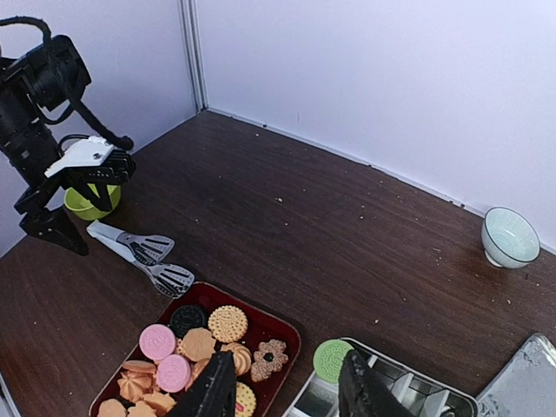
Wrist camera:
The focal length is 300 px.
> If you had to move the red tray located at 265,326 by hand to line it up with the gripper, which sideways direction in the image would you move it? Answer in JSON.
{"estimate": "right"}
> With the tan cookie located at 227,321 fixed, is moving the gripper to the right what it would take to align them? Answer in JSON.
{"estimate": false}
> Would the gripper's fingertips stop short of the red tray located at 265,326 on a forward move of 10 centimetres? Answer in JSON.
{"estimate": true}
